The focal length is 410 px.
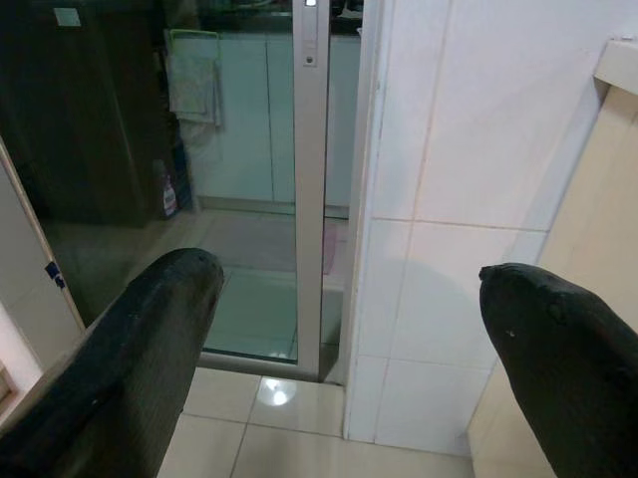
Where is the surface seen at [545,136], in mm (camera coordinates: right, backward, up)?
(242, -434, 105)

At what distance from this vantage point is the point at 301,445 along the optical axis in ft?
2.67

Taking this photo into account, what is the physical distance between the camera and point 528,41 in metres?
0.39

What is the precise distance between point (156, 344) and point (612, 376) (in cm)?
7.2

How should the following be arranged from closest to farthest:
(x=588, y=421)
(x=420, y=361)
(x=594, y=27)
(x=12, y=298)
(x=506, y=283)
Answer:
(x=588, y=421) → (x=506, y=283) → (x=594, y=27) → (x=420, y=361) → (x=12, y=298)

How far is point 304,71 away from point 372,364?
0.48 m

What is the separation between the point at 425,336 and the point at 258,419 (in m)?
0.43

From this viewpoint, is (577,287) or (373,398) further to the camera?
(373,398)

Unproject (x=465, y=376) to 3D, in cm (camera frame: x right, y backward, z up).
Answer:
(23.8, -66.8, -23.7)

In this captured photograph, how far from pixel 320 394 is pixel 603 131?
2.355 feet

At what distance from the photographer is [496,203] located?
48.6cm

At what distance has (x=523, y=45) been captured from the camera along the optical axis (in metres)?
0.39

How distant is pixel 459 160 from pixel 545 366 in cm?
42.0

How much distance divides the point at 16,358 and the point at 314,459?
0.69m

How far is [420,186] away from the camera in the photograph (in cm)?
48.9

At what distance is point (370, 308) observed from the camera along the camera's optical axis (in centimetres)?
61.2

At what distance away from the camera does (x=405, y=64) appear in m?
0.42

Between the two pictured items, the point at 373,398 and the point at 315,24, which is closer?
the point at 315,24

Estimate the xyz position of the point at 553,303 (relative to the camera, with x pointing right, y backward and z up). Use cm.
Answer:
(4.3, -7.5, -1.3)

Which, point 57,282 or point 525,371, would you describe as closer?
point 525,371

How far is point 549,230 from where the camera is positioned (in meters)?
0.49

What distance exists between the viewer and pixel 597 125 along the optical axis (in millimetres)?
401

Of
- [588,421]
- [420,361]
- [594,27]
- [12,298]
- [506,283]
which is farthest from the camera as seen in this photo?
[12,298]
